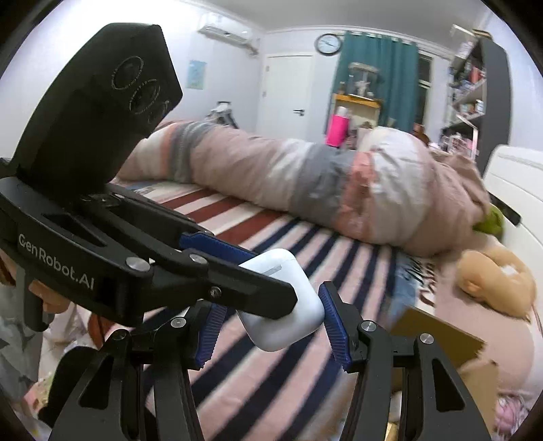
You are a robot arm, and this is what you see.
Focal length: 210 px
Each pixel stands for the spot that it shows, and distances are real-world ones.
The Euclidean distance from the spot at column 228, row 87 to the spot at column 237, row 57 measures 0.56 m.
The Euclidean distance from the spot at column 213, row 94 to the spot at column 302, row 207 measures 2.70 m.
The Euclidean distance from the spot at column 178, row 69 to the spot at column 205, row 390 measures 2.90 m.
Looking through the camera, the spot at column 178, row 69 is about 1.80 m away.
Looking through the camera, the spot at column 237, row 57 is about 2.35 m away.
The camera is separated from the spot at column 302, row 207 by 0.65 m.
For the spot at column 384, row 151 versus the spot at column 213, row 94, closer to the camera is the spot at column 384, row 151.
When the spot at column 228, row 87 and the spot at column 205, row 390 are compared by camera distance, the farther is the spot at column 228, row 87.
